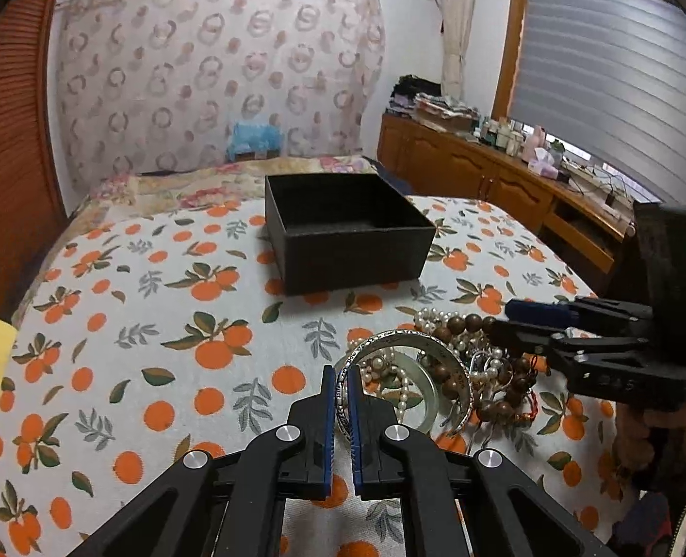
(1) How far is the spot at pixel (128, 182) from me, looking through this camera?
A: 25.6 cm B: 103.9 cm C: 51.6 cm D: 209.2 cm
Solution: B
(2) Find the depth of the spot at pixel (119, 226).
A: 29.1 cm B: 17.8 cm C: 10.9 cm D: 47.5 cm
Solution: A
(3) Depth check: which is nearer the camera, the spot at pixel (528, 108) or the spot at pixel (509, 345)?
A: the spot at pixel (509, 345) B: the spot at pixel (528, 108)
Solution: A
